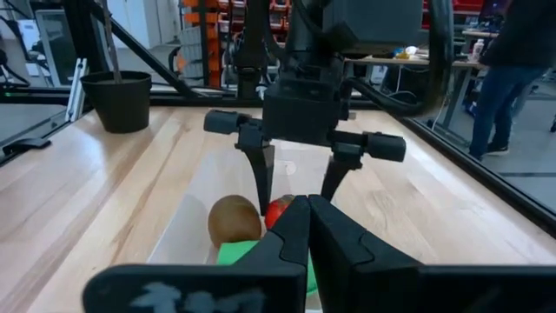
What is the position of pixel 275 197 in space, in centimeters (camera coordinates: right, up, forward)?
(-0.5, -5.5, 38.1)

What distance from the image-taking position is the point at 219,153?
1.580 ft

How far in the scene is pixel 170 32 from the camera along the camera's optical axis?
4.571m

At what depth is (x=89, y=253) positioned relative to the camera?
0.277 meters

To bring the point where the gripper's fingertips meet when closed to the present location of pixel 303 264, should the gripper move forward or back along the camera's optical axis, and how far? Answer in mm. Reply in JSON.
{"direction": "back", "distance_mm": 52}

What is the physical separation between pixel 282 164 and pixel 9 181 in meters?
0.378

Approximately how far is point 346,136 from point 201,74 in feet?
8.439

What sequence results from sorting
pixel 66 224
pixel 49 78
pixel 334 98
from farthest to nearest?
pixel 49 78
pixel 66 224
pixel 334 98

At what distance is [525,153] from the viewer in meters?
2.580

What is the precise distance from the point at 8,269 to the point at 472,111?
4.229m

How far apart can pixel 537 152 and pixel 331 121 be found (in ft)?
11.106

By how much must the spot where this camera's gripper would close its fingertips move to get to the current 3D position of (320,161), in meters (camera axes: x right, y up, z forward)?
(0.059, 0.012, 0.370)

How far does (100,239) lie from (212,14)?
2408 millimetres

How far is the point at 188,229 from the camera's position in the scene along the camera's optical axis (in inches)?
12.46

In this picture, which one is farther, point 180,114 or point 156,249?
point 180,114

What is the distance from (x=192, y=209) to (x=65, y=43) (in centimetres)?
260.3

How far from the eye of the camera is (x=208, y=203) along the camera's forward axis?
362 mm

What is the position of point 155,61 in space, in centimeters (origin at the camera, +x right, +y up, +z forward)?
(-28.8, 22.2, 64.7)

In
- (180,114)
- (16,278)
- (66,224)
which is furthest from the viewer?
(180,114)

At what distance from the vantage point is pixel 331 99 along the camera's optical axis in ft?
0.669

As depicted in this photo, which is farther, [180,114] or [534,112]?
[534,112]

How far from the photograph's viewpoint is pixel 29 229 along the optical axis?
29.9 cm

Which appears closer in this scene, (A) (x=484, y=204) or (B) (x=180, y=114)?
(A) (x=484, y=204)

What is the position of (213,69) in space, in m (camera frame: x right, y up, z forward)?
(-0.595, 0.792, 2.520)

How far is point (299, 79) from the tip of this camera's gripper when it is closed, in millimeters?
136

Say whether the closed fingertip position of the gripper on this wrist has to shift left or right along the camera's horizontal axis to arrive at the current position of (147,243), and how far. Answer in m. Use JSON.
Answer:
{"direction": "left", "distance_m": 0.149}

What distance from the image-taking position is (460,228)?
0.347m
